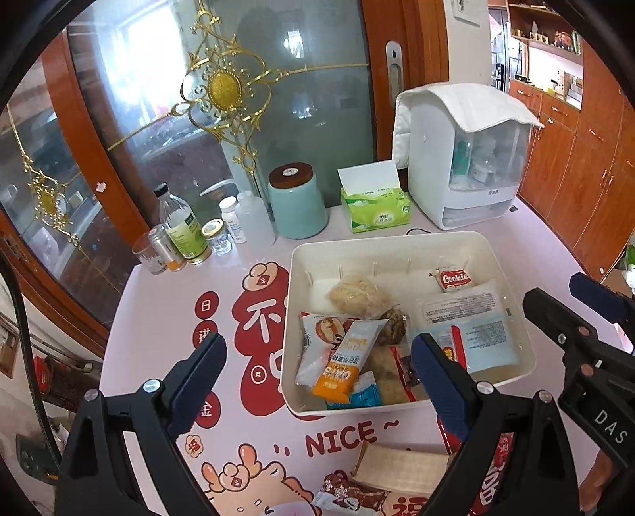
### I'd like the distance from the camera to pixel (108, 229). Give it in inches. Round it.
20 in.

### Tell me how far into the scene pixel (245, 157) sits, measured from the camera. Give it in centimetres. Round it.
46 cm.

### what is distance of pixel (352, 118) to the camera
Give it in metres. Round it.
0.44 m.

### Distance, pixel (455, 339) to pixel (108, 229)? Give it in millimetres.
821 mm.

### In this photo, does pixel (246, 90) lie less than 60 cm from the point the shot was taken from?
Yes.

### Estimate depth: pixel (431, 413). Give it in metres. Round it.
0.25 m.

